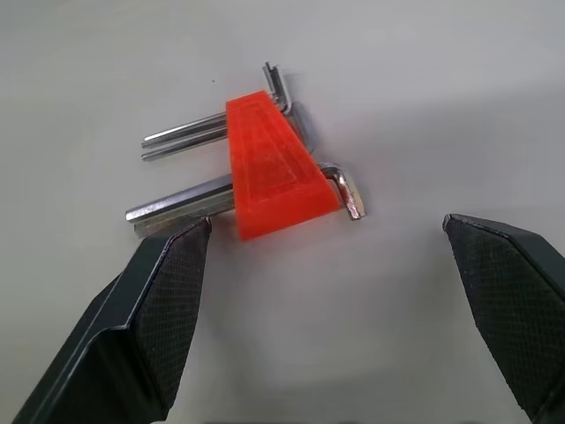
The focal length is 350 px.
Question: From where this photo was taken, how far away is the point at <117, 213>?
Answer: 4.4 in

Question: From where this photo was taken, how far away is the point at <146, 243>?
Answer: 3.0 in

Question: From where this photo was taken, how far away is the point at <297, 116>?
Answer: 4.9 in

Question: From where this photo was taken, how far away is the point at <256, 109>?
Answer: 4.7 in

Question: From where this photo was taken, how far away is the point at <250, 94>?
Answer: 4.8 in

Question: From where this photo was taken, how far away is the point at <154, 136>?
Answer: 4.8 in

